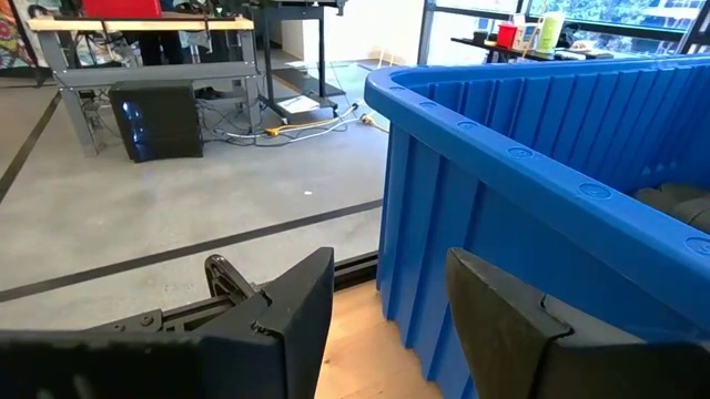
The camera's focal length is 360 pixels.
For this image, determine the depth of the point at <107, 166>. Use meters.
2.31 meters
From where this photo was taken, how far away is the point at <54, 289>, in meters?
1.42 meters
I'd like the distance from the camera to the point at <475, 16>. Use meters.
4.33 meters
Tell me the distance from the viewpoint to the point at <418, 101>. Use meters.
0.21 meters
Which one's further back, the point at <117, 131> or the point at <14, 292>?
the point at <117, 131>
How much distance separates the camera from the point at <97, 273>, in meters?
1.51 meters
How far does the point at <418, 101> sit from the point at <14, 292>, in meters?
1.88 meters
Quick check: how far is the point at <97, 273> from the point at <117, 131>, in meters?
1.47 meters
